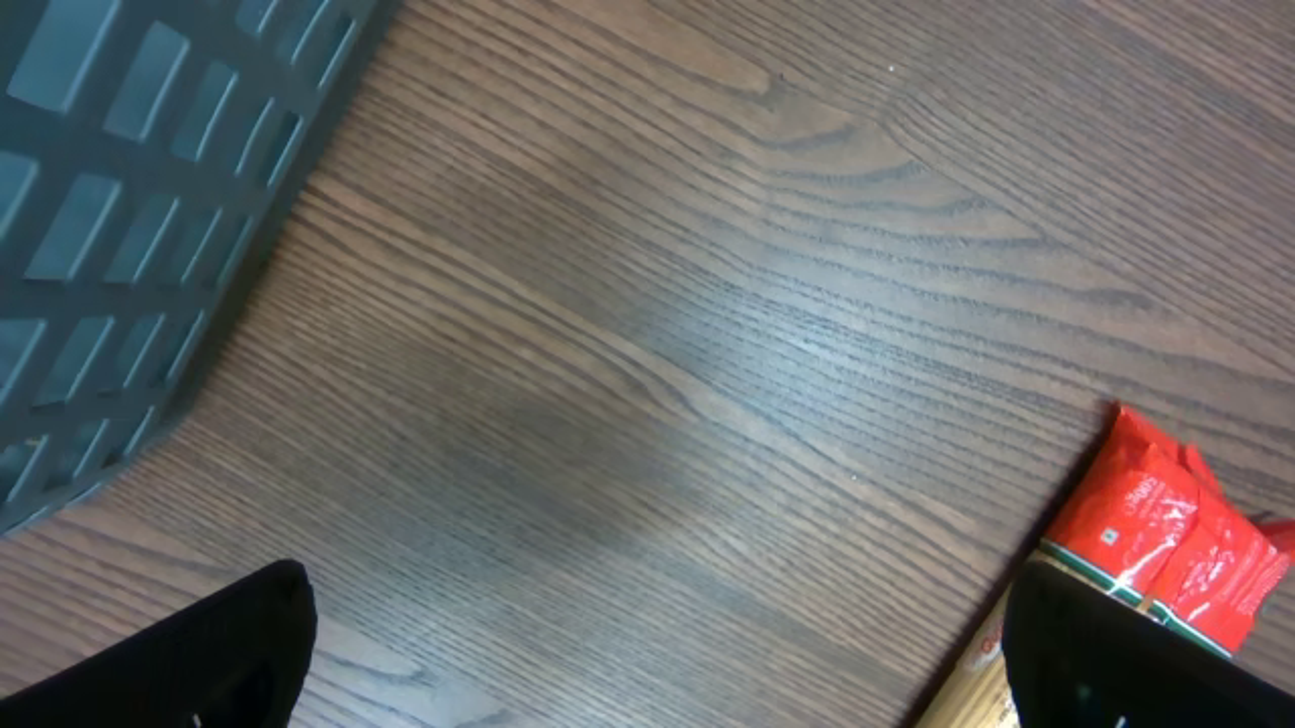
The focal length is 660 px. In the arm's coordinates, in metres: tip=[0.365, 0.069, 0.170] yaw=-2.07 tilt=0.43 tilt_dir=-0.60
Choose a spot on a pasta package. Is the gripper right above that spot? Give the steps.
Pasta package: at (1172, 536)
Going straight down, the gripper lands at: (628, 433)
Gap right in the image ≈ 0.207 m
Gap up in the image ≈ -0.034 m
Image right, in the arm's axes = (cos(yaw), sin(yaw)) = (cos(-2.07), sin(-2.07)) = (-0.479, -0.878)
Image up, in the arm's axes = (-sin(yaw), cos(yaw)) = (0.878, -0.479)
Move = gap right * image right + gap up * image up = 0.207 * (-0.479, -0.878) + (-0.034) * (0.878, -0.479) = (-0.129, -0.165) m
New position = tip + move = (0.365, 0.069) + (-0.129, -0.165) = (0.236, -0.096) m
Distance to move = sqrt((-0.129)^2 + (-0.165)^2) = 0.209 m
Lined up (within 0.02 m)? 0.209 >= 0.02, so no
